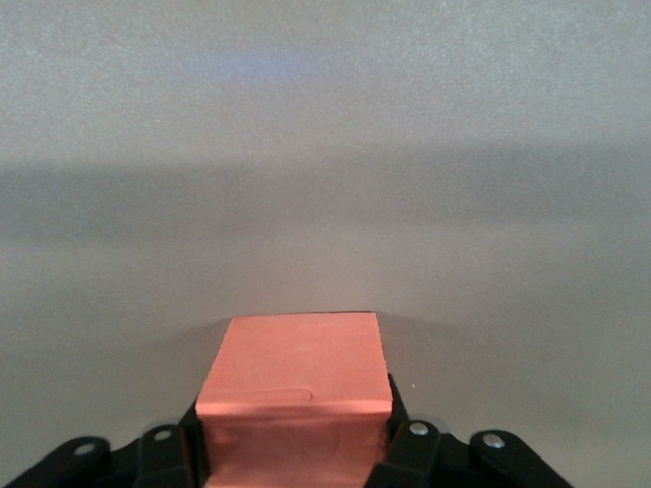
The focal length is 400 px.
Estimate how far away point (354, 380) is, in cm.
12.5
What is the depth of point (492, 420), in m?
0.19
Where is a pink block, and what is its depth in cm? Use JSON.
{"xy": [295, 401], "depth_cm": 11.5}
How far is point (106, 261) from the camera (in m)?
0.16
